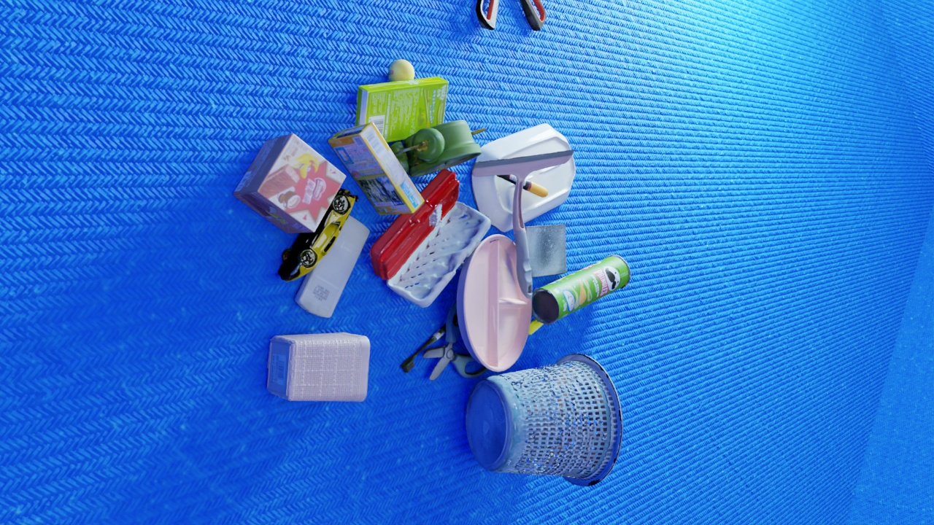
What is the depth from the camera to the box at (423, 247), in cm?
102.8
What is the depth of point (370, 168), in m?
0.948
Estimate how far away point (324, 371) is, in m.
0.863
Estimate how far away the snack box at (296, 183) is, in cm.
88.1
